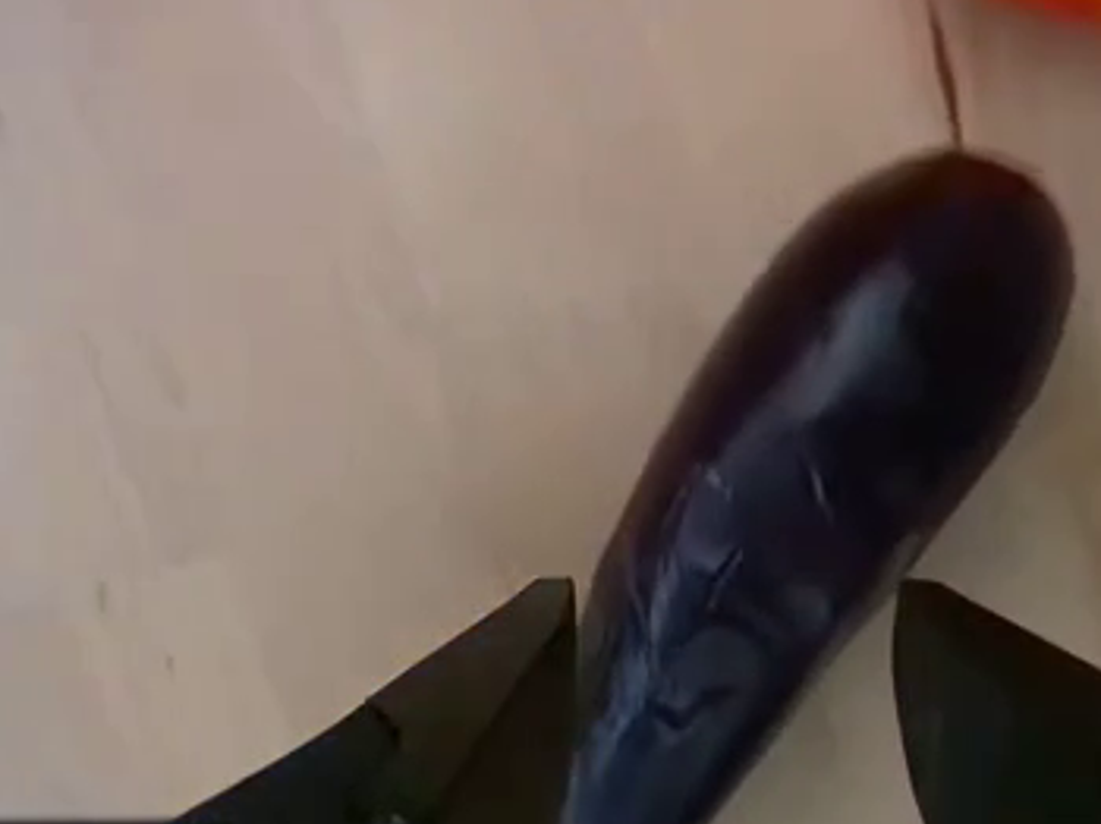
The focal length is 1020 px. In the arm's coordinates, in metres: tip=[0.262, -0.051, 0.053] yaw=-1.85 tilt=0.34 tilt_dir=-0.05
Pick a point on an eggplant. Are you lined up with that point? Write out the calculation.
Eggplant: at (816, 514)
Where the gripper would land: (743, 588)
Offset right in the image ≈ 0.010 m
Offset up in the image ≈ 0.010 m
Image right, in the arm's axes = (cos(yaw), sin(yaw)) = (cos(-1.85), sin(-1.85)) = (-0.276, -0.961)
Image up, in the arm's axes = (-sin(yaw), cos(yaw)) = (0.961, -0.276)
Move = offset right × image right + offset up × image up = 0.010 × (-0.276, -0.961) + 0.010 × (0.961, -0.276) = (0.007, -0.012) m
New position = tip + move = (0.262, -0.051) + (0.007, -0.012) = (0.269, -0.063) m
Length of the move = √(0.007² + (-0.012)²) = 0.014 m
Lined up (within 0.02 m)? 0.014 < 0.02, so yes
